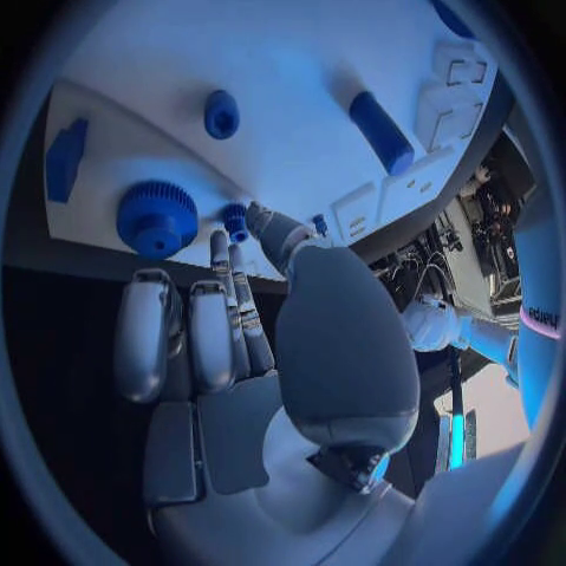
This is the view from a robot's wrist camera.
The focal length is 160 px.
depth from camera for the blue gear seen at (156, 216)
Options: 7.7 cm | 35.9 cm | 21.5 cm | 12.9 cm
7.7 cm
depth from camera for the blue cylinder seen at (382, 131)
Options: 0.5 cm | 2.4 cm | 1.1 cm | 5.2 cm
5.2 cm
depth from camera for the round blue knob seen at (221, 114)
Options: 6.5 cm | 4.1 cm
4.1 cm
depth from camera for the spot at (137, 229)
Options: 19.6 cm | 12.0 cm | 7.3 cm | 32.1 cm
7.3 cm
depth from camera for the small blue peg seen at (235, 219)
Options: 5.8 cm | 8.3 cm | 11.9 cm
11.9 cm
